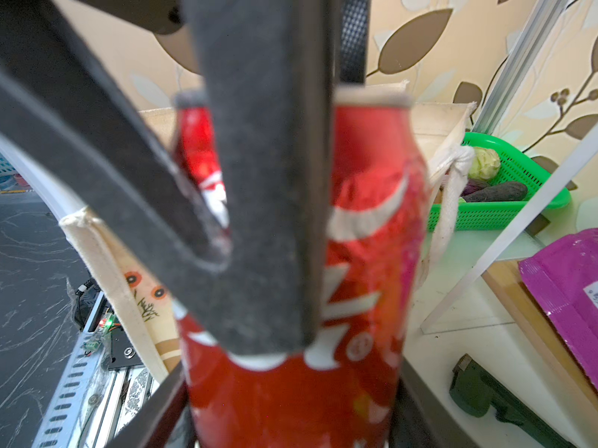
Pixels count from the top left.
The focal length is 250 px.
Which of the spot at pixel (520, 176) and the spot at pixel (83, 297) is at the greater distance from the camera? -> It would be the spot at pixel (520, 176).
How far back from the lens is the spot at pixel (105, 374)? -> Around 12.7 inches.
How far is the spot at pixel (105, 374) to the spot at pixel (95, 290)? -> ~5.1 inches
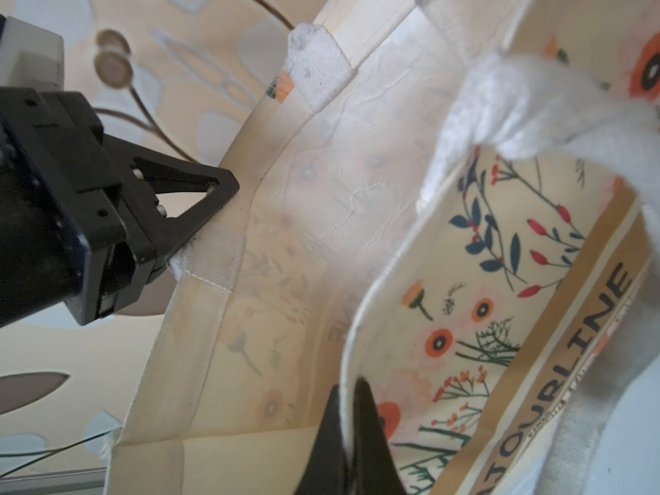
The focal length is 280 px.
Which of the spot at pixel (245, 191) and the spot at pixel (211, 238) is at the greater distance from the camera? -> It would be the spot at pixel (245, 191).
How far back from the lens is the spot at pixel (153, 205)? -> Around 5.6 inches.
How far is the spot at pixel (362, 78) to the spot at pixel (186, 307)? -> ~6.7 inches
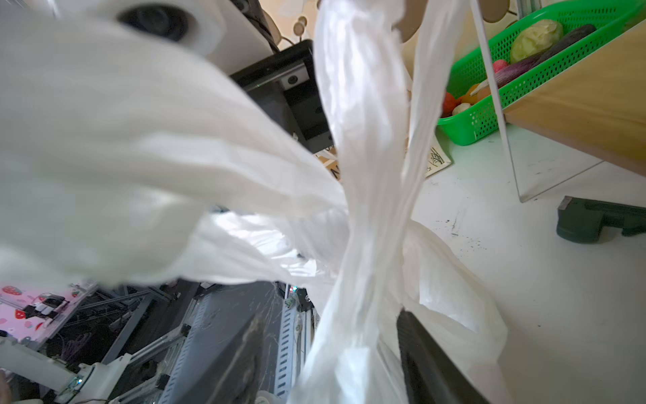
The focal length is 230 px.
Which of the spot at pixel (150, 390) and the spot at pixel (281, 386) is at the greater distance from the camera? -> It would be the spot at pixel (150, 390).
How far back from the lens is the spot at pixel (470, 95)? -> Around 22.5 inches.
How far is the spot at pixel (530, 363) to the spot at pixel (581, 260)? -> ~5.4 inches
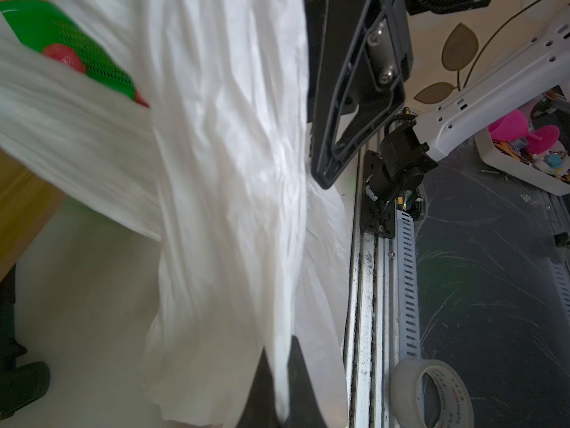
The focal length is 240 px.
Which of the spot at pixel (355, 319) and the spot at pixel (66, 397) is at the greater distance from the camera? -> It would be the spot at pixel (355, 319).
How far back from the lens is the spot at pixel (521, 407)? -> Around 15.3 inches.
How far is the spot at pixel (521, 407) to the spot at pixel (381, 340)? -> ~9.9 inches
